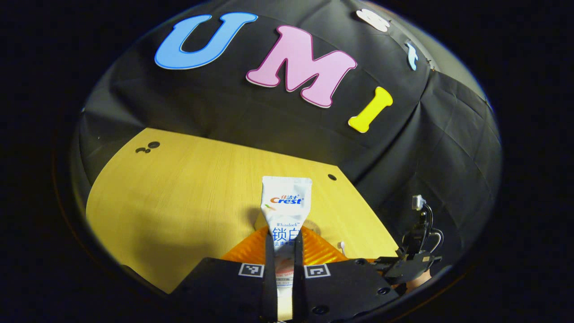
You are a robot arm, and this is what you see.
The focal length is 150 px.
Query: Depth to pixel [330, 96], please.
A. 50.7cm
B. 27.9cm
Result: A. 50.7cm
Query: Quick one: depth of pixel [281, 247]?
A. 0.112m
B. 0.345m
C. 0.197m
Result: A. 0.112m
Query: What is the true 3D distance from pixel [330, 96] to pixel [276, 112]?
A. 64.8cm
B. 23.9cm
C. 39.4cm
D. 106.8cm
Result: B. 23.9cm
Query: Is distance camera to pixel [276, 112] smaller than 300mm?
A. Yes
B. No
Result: B. No
